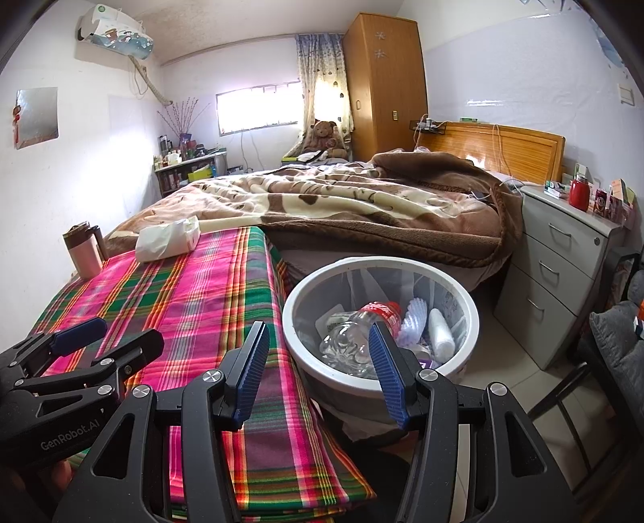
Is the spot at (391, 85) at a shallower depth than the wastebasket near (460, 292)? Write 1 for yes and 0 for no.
0
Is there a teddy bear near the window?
Yes, a brown teddy bear sits near the window.
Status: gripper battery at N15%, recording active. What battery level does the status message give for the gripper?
N15%
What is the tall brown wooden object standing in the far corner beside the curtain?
It is a wardrobe.
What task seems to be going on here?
Putting trash in a bin
